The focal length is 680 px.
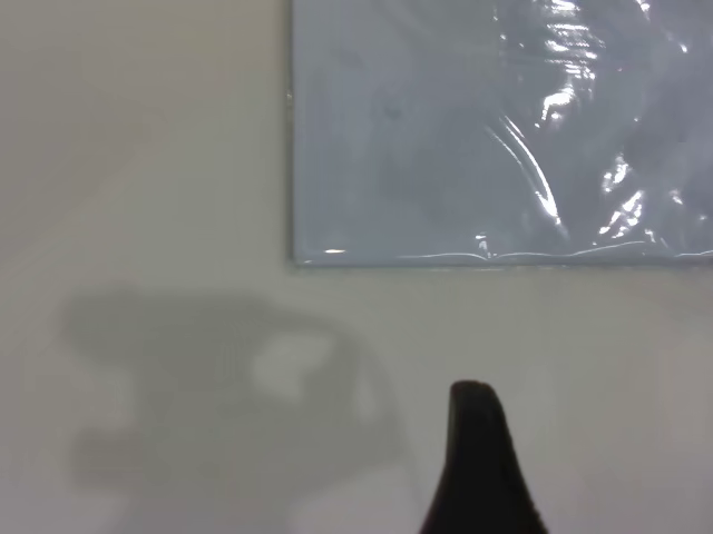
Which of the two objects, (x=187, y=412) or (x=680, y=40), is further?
(x=680, y=40)

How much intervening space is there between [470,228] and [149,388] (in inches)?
7.36

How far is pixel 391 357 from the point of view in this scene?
1.178 ft

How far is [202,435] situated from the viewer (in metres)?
0.333

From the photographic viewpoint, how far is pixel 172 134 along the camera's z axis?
348mm

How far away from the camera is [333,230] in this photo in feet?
1.181

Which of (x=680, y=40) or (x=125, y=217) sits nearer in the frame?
(x=125, y=217)

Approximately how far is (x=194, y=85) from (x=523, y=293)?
0.208 metres

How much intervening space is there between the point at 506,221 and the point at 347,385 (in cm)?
12.7

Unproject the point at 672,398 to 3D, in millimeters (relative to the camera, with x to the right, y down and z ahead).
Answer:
(176, 71, 393)

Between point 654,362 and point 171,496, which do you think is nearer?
point 171,496

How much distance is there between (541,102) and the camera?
0.390 meters

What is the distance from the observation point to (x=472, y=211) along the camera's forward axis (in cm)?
37.8

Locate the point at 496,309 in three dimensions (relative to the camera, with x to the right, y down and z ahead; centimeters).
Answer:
(7.3, 1.9, 37.5)

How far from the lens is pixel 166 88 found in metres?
0.350

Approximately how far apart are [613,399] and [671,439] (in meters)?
0.042

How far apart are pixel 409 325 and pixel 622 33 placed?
216 millimetres

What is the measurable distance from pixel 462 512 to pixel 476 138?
319 mm

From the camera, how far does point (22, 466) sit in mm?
315

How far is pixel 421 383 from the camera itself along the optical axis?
0.361 metres

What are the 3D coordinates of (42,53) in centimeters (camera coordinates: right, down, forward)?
(-15.8, -10.9, 33.9)
